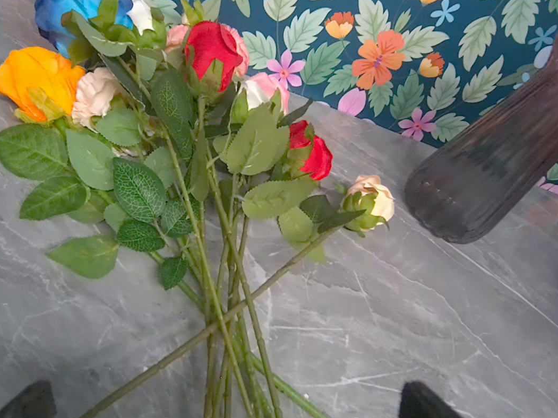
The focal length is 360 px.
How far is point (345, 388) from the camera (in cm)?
25.3
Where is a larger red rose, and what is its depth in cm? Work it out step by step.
Pixel: (212, 43)
Endpoints: (188, 37), (235, 69)
Size in the image = sqrt((235 - 188)**2 + (69 - 37)**2) = 57 px
Actual size ~ 4.8 cm
Distance from the camera = focal length * actual size / size in the image = 360 * 4.8 / 57 = 30.3 cm
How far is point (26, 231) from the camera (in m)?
0.24
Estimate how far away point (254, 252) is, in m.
0.30
